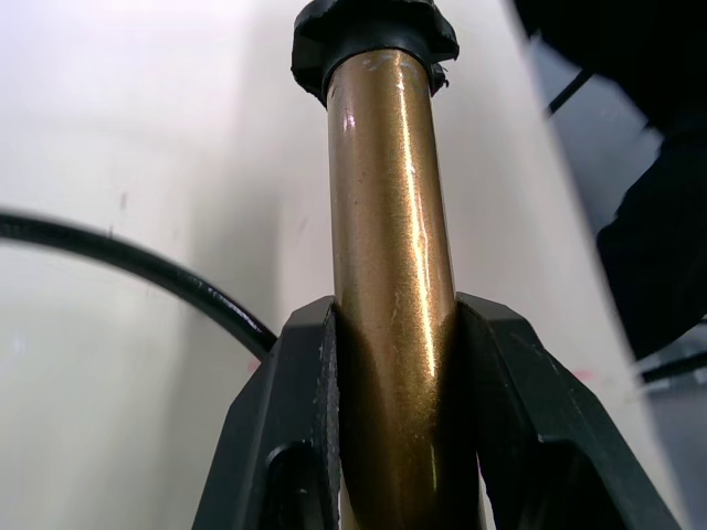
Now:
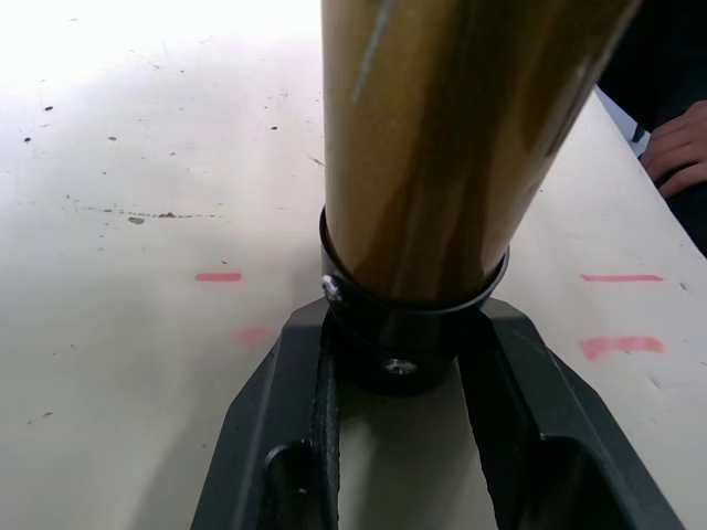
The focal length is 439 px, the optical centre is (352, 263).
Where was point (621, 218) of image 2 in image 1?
[566, 343]
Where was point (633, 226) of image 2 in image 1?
[574, 351]
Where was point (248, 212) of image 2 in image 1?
hidden
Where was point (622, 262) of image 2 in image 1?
hidden
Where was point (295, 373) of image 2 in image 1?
on the gripper
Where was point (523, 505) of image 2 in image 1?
on the gripper
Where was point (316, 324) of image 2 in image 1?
on the gripper
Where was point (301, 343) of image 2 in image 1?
on the gripper
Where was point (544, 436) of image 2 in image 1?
on the gripper
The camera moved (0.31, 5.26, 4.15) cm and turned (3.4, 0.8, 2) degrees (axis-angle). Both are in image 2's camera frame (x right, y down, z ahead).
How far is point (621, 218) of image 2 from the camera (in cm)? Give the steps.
Match in image 1: (566, 343)
Lens distortion: small
Without the rotation = (566, 343) rotated by (-3.4, -0.8, -2) degrees = (564, 362)
Disparity in y = 362 - 218 = 144 px
Pixels from centre = 362 - 263 = 99 px
Depth = (focal length · move down - pixels from centre · move ahead) / disparity = (439 · 5.26 - 99 · 4.15) / 144 = (2309.14 - 410.85) / 144 = 1898.29 / 144 = 13.2 cm
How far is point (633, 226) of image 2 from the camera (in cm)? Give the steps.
Match in image 1: (574, 351)
Lens distortion: small
Without the rotation = (574, 351) rotated by (-3.4, -0.8, -2) degrees = (573, 370)
Disparity in y = 370 - 226 = 144 px
Pixels from centre = 370 - 263 = 107 px
Depth = (focal length · move down - pixels from centre · move ahead) / disparity = (439 · 5.26 - 107 · 4.15) / 144 = (2309.14 - 444.05) / 144 = 1865.09 / 144 = 13.0 cm
